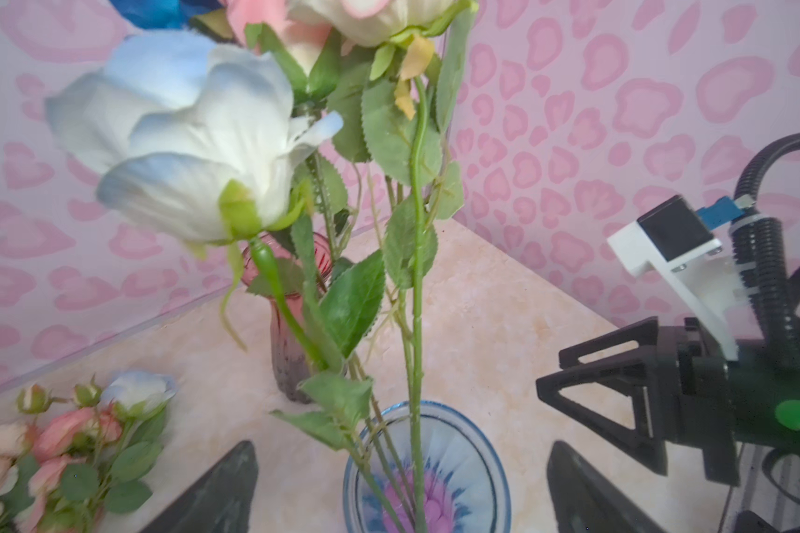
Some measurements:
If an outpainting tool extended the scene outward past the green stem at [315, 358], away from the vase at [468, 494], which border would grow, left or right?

Left

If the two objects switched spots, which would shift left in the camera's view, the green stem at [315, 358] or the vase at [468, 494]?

The vase

